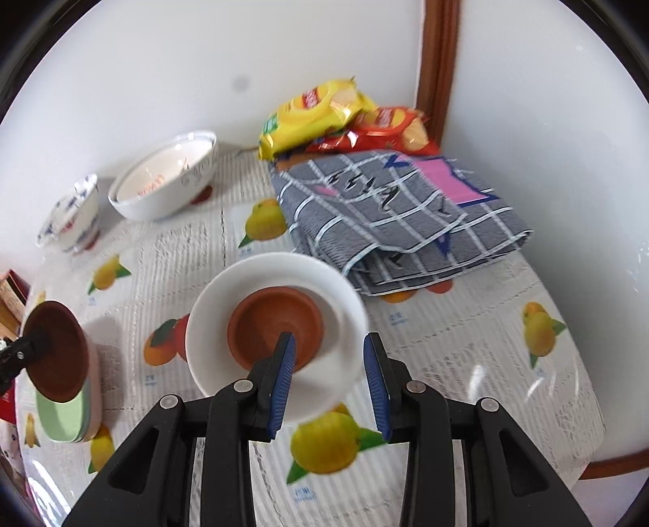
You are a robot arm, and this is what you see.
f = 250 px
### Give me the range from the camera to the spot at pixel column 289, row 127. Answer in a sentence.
The photo places the spot at pixel column 289, row 127 at a depth of 12.4 in.

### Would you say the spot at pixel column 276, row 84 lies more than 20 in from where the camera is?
No.

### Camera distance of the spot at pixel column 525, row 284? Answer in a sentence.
As far as I can tell, the spot at pixel column 525, row 284 is 9.1 in from the camera.

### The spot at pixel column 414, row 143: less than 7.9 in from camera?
No.

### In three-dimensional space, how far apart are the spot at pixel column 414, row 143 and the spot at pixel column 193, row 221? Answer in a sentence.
The distance separating the spot at pixel column 414, row 143 and the spot at pixel column 193, row 221 is roughly 12.9 in.

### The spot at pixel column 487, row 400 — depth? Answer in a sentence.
The distance between the camera and the spot at pixel column 487, row 400 comes out to 2.5 in.

